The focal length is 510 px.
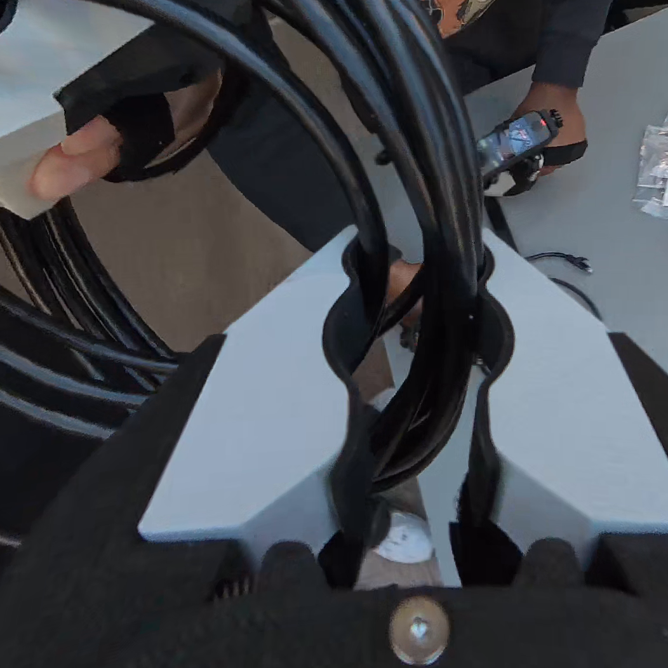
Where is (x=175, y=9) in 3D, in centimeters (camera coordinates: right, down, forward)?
(-2.9, -6.3, 9.8)

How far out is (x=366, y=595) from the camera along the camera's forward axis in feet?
0.186

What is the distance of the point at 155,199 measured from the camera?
7.528 feet

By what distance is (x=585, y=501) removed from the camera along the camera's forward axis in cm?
6.4

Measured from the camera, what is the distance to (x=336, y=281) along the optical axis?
0.109 meters

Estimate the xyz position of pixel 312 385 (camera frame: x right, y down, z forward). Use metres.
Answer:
(-0.002, 0.008, 0.087)

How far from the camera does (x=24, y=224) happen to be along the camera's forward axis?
0.597 ft

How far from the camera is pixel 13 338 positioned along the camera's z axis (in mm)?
305

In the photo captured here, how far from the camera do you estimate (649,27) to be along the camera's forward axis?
699 millimetres

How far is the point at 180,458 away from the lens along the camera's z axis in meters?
0.079

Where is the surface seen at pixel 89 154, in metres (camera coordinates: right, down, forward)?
(-0.068, -0.054, 0.159)

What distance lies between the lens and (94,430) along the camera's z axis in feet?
0.535

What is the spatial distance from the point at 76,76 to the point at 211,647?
123mm
